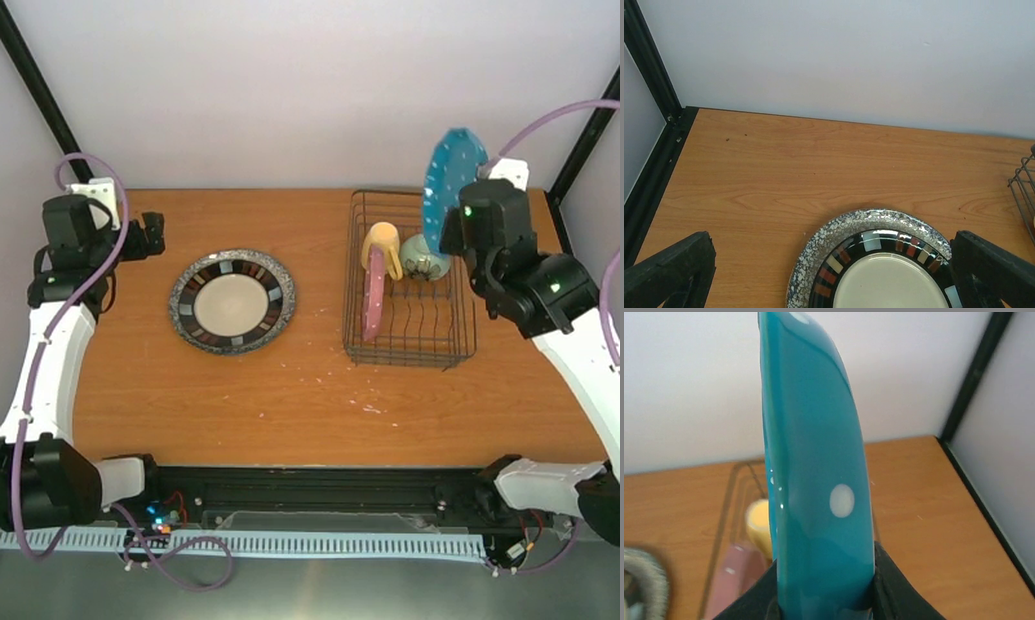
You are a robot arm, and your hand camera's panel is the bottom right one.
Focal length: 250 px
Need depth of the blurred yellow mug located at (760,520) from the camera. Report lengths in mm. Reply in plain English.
The camera is separated from the blurred yellow mug located at (760,520) by 409 mm.
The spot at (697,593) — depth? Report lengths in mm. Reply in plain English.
The camera sees the spot at (697,593) at a depth of 450 mm.
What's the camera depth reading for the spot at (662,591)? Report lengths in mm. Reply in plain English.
From where the picture was taken, the spot at (662,591) is about 437 mm away.
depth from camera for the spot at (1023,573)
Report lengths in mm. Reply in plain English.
The distance from the camera to the spot at (1023,573) is 493 mm.
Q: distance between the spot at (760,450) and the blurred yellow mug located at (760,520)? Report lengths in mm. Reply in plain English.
Straight-line distance, the spot at (760,450) to the blurred yellow mug located at (760,520): 290 mm.
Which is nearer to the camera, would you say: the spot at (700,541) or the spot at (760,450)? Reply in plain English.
Depth-wise, of the spot at (700,541) and the spot at (760,450), the nearer is the spot at (700,541).
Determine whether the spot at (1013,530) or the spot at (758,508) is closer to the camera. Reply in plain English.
Comparing the spot at (1013,530) and the spot at (758,508), the smaller distance from the camera belongs to the spot at (758,508).
